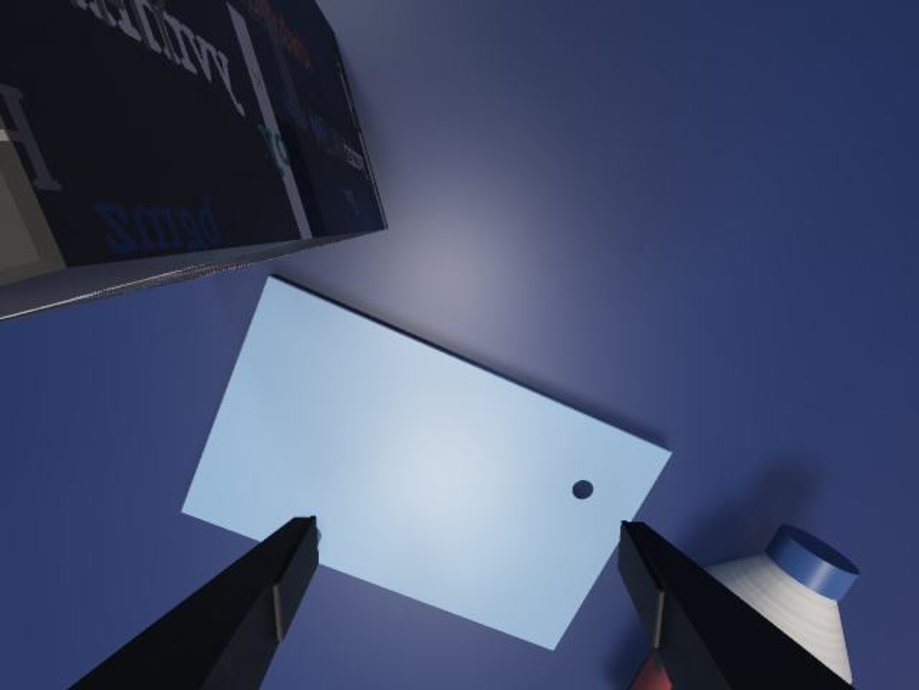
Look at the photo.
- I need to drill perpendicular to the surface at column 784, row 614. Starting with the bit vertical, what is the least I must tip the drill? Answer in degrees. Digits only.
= 51
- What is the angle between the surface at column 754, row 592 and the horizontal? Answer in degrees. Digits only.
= 75
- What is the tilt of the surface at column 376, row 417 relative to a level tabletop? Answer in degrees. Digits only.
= 0
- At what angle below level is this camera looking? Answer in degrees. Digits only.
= 76
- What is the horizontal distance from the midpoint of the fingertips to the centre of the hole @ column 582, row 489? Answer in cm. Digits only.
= 6.7
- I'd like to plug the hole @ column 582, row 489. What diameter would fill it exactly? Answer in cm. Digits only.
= 1.0
